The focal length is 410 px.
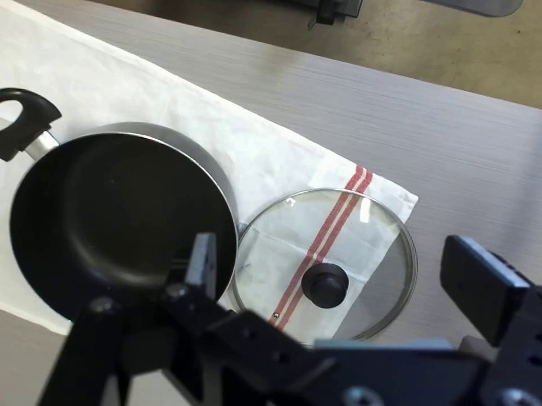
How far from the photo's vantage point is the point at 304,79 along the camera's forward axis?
0.491 m

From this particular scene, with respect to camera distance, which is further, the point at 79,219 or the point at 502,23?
the point at 502,23

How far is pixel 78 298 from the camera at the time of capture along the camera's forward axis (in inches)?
20.37

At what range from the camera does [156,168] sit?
1.723 ft

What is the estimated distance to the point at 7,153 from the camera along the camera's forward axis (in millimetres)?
413

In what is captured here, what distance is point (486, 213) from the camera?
0.544 metres

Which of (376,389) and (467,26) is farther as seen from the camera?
(467,26)

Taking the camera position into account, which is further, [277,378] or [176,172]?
[176,172]

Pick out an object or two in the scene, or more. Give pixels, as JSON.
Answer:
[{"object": "see-through lid", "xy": [271, 243]}]

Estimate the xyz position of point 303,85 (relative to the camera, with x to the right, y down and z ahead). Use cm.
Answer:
(3.8, -13.9, 49.2)

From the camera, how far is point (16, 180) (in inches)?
21.27

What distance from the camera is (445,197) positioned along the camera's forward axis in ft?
1.758

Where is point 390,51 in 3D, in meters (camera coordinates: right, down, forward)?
(0.369, -0.469, 1.306)

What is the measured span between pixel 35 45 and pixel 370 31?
1.054 m

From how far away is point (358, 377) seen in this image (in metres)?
0.082

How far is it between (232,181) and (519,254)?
38.6cm

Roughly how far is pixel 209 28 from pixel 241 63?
89.8cm

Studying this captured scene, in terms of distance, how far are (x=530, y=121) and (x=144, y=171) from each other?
0.473 metres
